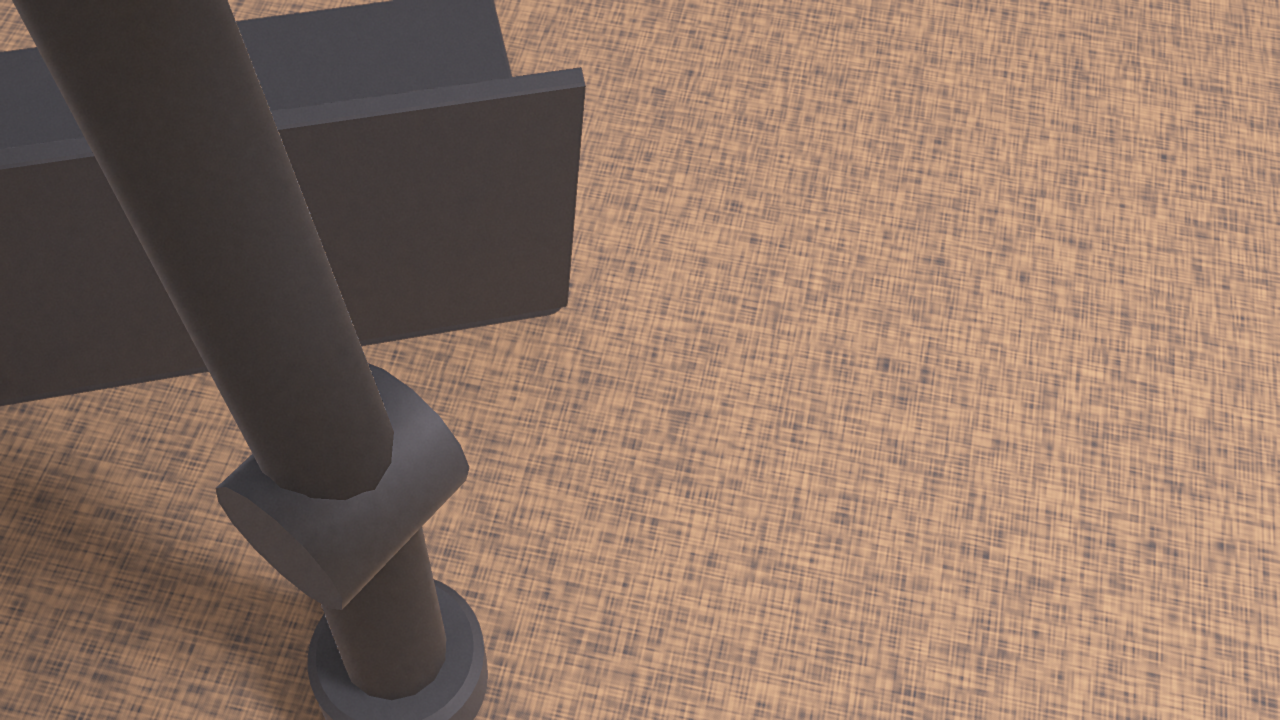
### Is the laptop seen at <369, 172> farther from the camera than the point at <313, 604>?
No.

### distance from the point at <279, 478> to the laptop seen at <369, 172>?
157 mm.

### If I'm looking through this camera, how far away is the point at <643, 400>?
688 mm.

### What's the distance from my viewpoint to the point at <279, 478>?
423 mm.

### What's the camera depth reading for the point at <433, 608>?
532 mm.

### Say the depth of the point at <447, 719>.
567 mm.

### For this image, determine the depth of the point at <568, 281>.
678 mm.

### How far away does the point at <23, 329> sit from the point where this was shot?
602 mm.

